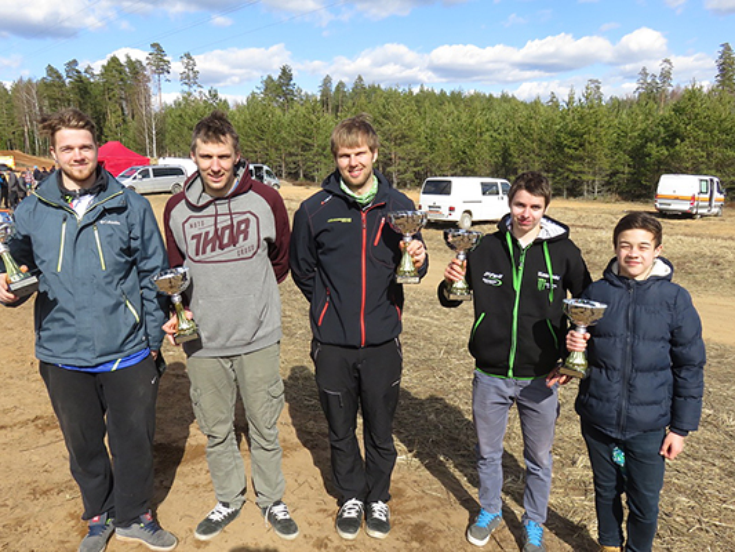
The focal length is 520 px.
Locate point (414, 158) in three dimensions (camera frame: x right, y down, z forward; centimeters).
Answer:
(353, -890, 3902)

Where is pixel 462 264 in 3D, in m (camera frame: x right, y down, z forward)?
(0.54, -0.07, 2.93)

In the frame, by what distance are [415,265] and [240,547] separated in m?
1.87

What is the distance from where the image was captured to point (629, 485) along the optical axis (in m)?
2.64

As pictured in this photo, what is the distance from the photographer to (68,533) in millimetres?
2946

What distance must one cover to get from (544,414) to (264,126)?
151 feet

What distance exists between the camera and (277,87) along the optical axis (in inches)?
2913

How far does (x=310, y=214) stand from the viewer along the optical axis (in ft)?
9.61

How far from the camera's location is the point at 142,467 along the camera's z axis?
9.25ft

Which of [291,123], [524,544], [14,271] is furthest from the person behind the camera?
[291,123]

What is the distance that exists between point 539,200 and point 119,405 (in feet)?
8.02

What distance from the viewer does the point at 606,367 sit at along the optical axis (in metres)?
2.60

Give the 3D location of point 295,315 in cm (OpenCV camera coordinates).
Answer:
(-112, 61, 800)

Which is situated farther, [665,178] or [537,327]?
[665,178]

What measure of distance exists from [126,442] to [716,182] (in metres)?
25.4

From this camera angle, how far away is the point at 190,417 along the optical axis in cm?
448

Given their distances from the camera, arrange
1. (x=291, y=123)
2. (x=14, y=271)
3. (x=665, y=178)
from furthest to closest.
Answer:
(x=291, y=123) → (x=665, y=178) → (x=14, y=271)

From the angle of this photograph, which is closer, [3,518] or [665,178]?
[3,518]

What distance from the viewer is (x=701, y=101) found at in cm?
2579

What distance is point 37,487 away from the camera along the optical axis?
11.0 ft

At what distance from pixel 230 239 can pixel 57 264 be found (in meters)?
0.85

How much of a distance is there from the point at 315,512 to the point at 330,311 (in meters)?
1.34

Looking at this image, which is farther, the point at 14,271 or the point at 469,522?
the point at 469,522
